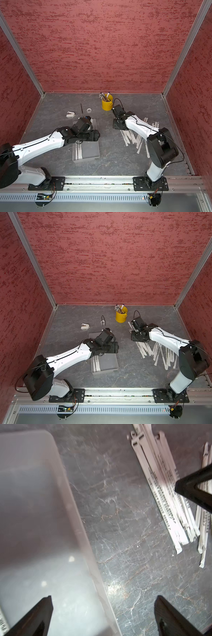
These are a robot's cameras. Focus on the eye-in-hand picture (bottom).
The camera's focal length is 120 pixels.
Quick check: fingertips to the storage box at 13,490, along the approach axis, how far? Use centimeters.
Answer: Around 11.0 cm to go.
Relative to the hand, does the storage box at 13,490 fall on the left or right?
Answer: The storage box at 13,490? left.
